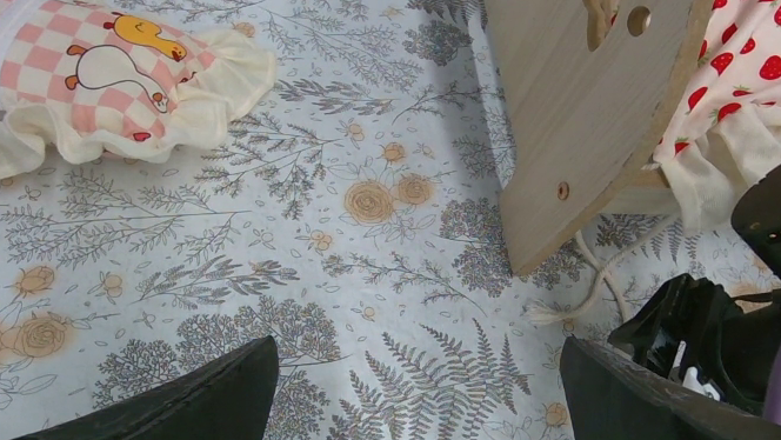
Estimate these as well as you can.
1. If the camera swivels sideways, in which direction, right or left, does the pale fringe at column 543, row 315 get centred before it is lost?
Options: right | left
right
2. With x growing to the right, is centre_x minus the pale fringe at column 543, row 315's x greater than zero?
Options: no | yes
no
